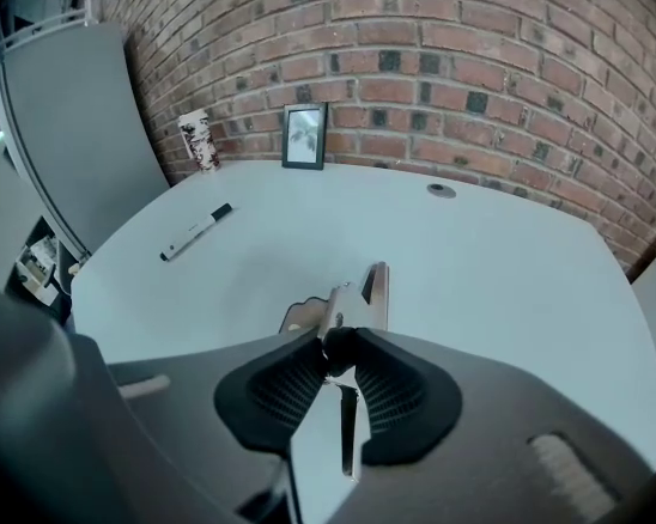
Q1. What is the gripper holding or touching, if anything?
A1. A shiny metallic object

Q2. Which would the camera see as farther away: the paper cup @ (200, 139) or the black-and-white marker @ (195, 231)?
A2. paper cup

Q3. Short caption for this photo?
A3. Robot gripper over a white table

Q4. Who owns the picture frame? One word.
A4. Unknown

